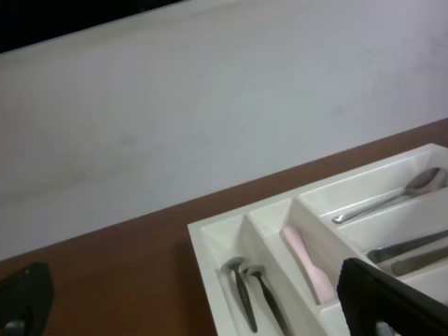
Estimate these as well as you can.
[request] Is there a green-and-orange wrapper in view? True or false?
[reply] False
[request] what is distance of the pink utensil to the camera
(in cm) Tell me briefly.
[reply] 40.1 centimeters, roughly.
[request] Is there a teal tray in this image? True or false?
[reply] False
